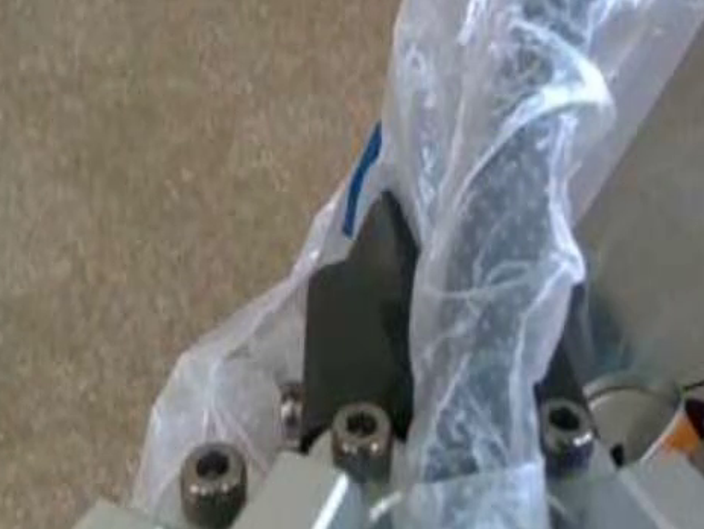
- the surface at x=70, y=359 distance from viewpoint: 424 mm
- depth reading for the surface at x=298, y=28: 573 mm
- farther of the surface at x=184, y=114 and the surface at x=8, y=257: the surface at x=184, y=114
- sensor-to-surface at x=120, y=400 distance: 419 mm
